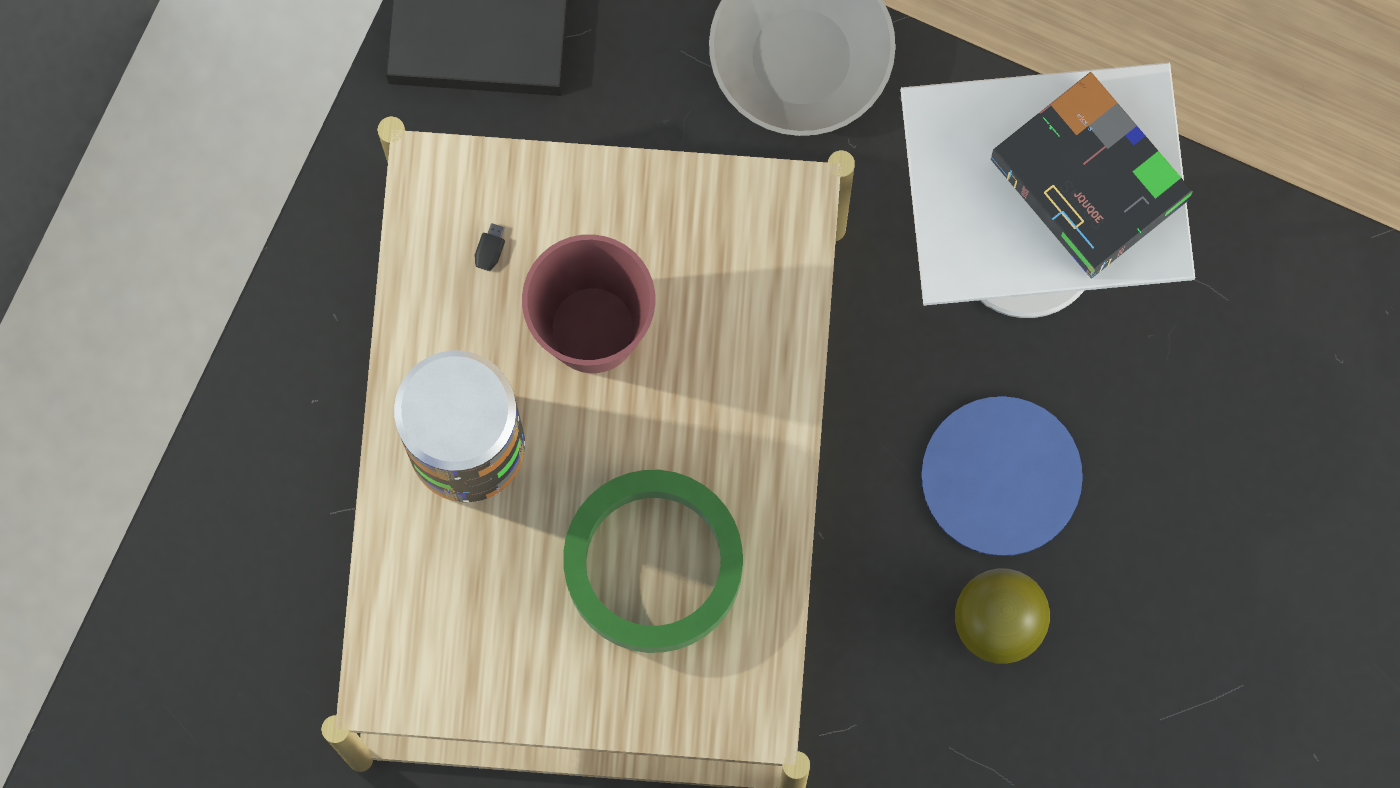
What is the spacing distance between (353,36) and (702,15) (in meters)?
0.993

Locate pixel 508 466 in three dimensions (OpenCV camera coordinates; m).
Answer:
(-0.106, 0.040, 2.447)

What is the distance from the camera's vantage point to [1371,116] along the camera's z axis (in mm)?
3203

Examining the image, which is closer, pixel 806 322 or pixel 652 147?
pixel 806 322

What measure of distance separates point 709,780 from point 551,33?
0.467 metres

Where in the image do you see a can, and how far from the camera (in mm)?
(460, 426), 2380 mm

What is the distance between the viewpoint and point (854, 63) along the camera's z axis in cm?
271.6

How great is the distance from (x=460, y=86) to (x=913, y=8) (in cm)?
82.3

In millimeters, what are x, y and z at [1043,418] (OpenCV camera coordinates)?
(209, 15, 2679)

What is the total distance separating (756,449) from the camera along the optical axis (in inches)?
98.47

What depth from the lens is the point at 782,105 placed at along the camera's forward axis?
2711 millimetres

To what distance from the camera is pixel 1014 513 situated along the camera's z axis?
2669mm

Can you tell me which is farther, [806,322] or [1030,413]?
[1030,413]

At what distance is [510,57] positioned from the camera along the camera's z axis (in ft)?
8.855

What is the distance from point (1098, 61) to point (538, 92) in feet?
2.563

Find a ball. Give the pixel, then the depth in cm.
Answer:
[1002,616], 260.5 cm

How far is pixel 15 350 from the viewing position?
362.9cm

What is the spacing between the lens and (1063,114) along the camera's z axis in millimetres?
2504
